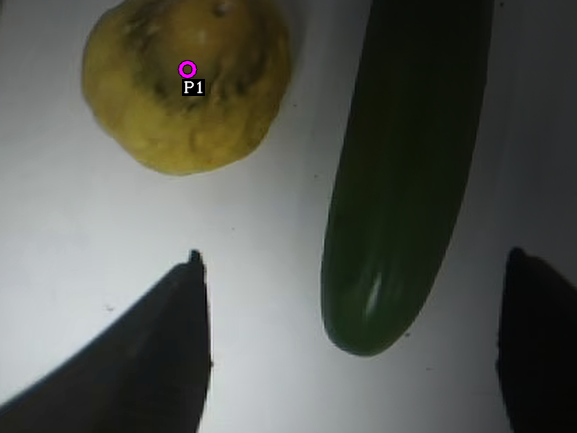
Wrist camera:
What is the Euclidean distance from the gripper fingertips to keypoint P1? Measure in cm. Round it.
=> 11cm.
